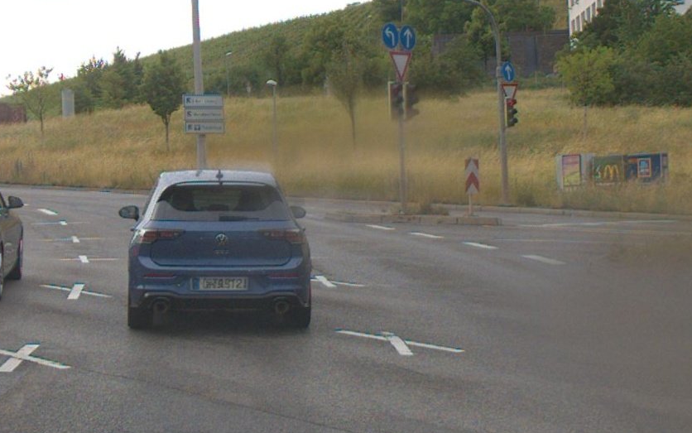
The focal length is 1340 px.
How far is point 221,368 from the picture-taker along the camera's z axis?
10.9 metres

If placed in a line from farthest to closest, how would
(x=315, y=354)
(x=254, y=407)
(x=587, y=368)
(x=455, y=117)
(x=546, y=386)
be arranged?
(x=455, y=117), (x=315, y=354), (x=587, y=368), (x=546, y=386), (x=254, y=407)

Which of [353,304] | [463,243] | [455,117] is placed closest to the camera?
[353,304]

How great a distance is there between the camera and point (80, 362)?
35.3 feet

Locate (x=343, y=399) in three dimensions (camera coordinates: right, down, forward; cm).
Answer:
(-2, 119, 920)

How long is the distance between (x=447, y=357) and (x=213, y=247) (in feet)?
7.34

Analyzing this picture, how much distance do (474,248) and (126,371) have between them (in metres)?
12.1

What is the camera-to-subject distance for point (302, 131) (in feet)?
246

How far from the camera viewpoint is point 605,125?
64.7 metres

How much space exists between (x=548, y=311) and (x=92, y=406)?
664 cm

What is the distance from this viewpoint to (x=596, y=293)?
1570 cm

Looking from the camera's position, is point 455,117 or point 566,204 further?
point 455,117

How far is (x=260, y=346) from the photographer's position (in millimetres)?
11590

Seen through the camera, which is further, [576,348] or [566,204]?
[566,204]

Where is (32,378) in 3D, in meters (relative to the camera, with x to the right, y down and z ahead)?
(-2.32, 1.15, 9.80)

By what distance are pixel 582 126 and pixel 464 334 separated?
5307cm

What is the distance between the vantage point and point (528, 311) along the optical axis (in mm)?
14415

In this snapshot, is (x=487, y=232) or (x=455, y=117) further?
(x=455, y=117)

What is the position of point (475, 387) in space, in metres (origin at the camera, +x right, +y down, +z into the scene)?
(0.92, 1.16, 9.74)

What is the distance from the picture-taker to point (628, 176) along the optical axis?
39.5 meters

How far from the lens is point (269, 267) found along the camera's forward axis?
1183 cm

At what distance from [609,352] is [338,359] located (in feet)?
7.51

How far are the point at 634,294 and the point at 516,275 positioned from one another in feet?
7.44
